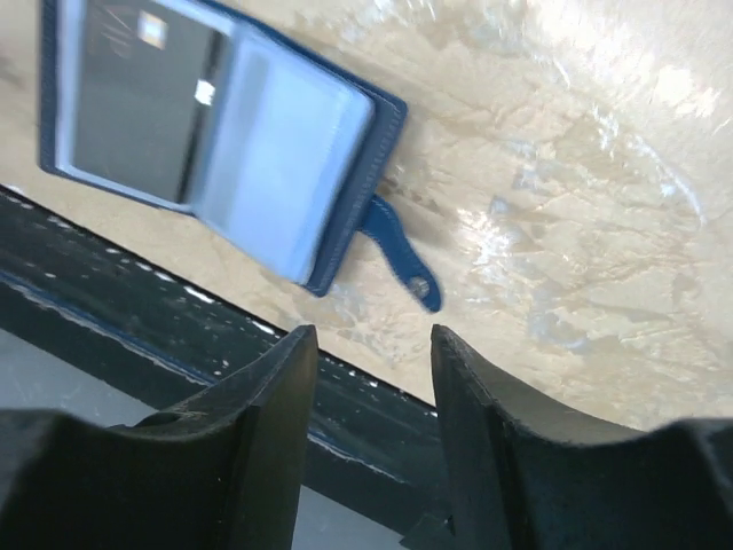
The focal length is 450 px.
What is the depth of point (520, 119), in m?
0.18
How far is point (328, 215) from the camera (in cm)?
20.3
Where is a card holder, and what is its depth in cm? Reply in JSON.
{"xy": [349, 209], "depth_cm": 20.3}
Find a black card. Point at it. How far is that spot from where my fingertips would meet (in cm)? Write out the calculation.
Where the fingertips would meet: pixel (371, 336), depth ≈ 14.9 cm
Black card: pixel (151, 57), depth ≈ 18.8 cm
Ahead = object depth - fingertip depth = 18.8 - 14.9 = 3.9 cm
Right of the fingertips ≈ -9.3 cm
Down from the fingertips ≈ -11.3 cm
Distance = sqrt(ahead^2 + right^2 + down^2) = sqrt(3.9^2 + (-9.3)^2 + (-11.3)^2) = 15.1 cm
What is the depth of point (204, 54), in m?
0.19
